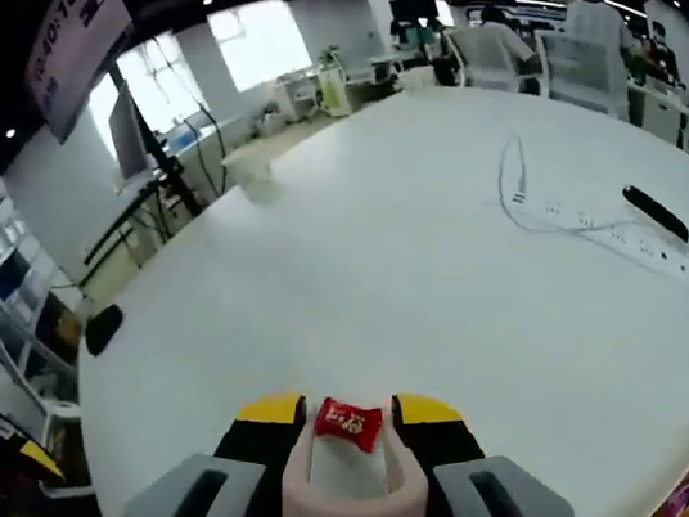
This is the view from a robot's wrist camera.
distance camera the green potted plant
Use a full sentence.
The green potted plant appears at a camera distance of 2.877 m.
